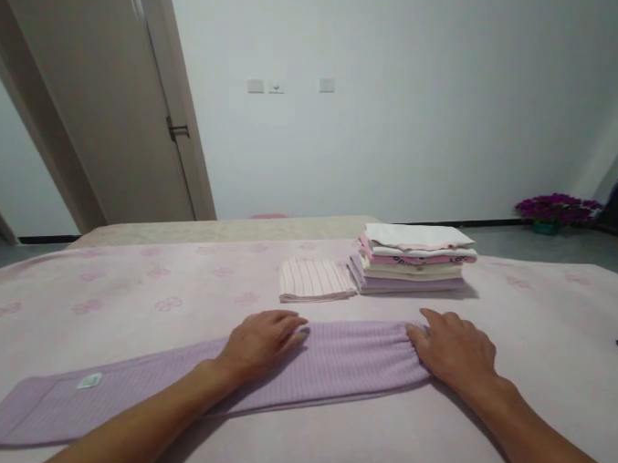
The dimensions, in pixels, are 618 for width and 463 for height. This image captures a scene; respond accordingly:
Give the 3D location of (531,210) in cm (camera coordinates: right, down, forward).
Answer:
(170.9, -20.6, 218.2)

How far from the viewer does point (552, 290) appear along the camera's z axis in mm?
592

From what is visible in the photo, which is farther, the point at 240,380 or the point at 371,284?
the point at 371,284

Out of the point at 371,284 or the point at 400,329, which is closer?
the point at 400,329

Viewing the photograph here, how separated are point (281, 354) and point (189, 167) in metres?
1.918

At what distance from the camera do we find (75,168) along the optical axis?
1876 millimetres

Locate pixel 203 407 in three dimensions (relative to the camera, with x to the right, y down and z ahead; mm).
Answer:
(-115, 254, 297)

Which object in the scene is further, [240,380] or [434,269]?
[434,269]

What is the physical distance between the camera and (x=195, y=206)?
7.089 feet

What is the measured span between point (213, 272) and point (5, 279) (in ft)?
1.576

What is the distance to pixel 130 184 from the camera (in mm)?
2033

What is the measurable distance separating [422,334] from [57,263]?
0.889 m

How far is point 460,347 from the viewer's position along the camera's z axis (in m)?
0.351

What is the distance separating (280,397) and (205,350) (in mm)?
150

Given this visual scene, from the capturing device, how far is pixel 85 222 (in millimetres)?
2036

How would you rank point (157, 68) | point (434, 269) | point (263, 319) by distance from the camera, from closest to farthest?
point (263, 319) < point (434, 269) < point (157, 68)

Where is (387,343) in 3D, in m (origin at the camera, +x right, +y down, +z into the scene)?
(0.118, 0.222, 0.413)

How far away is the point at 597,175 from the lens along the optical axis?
6.645 feet

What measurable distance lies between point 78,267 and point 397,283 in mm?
767

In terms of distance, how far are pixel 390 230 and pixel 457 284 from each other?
0.200 metres

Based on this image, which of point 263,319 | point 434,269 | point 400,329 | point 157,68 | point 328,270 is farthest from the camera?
point 157,68

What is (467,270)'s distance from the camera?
27.48 inches

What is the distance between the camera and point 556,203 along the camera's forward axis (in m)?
2.139
